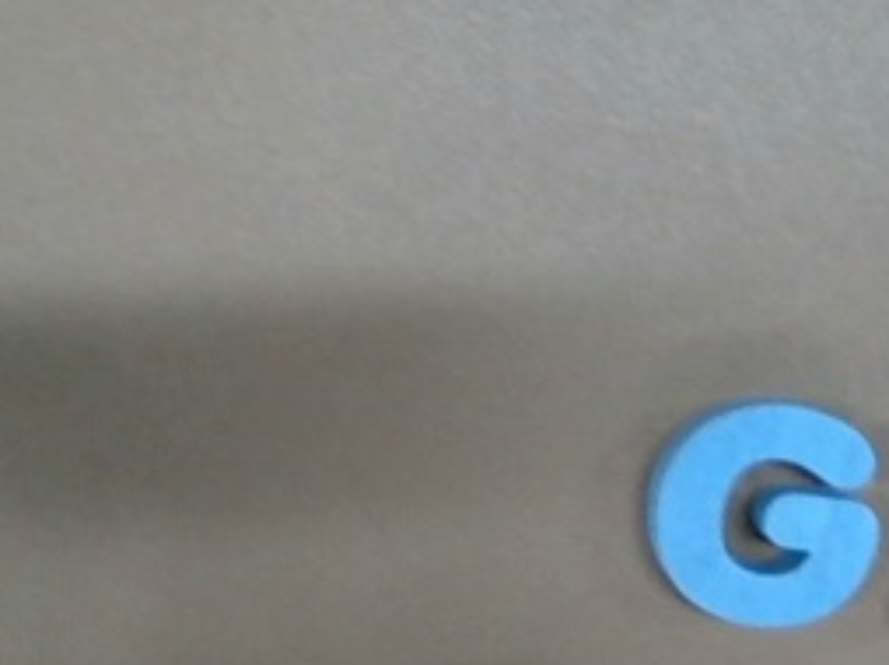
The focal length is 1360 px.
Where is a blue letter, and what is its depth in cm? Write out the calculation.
Location: (824, 533)
Endpoints: (649, 514), (873, 514)
Apparent size = 873 − 649 = 224 px
Physical size ≈ 3.1 cm
Depth = focal length × physical size ÷ apparent size = 1360 × 3.1 ÷ 224 = 18.8 cm
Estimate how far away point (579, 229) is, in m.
0.185
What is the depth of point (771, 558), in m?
0.190
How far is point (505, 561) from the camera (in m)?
0.190
